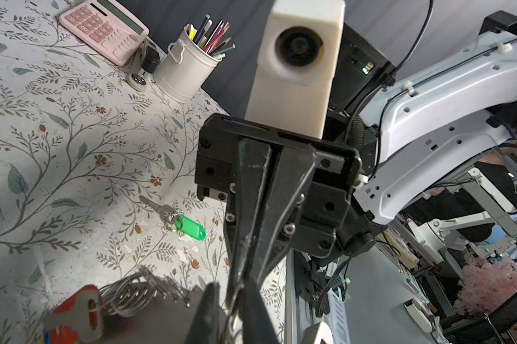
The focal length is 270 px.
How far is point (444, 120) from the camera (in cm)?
29.8
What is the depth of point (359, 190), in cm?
42.4
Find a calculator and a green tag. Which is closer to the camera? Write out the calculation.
Calculator: pixel (99, 21), depth ≈ 50.4 cm
Green tag: pixel (188, 226), depth ≈ 35.3 cm
Comparison: 35.3 < 50.4
Closer to the camera: green tag
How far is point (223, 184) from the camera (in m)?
0.19
